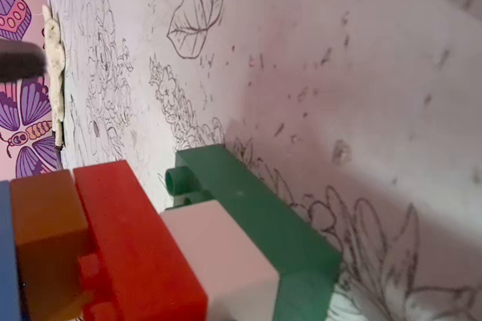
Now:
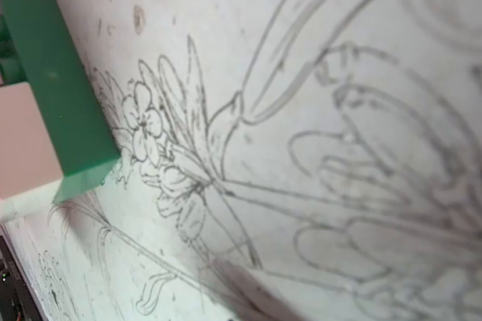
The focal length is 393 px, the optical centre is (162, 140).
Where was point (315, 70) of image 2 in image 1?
out of view
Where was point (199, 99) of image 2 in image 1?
[407, 263]
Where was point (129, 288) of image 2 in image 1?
out of view
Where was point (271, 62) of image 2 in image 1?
out of view
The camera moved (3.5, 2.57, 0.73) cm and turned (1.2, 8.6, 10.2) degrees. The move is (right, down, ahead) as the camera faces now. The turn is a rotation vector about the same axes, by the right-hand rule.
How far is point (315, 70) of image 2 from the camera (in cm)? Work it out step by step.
Same point in image 1: out of view, so can't triangulate
Depth by eye ≈ 5.7 cm
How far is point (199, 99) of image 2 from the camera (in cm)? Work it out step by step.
Same point in image 1: (407, 263)
Lens distortion: small, but non-square pixels can throw off triangulation
Depth by eye ≈ 8.3 cm
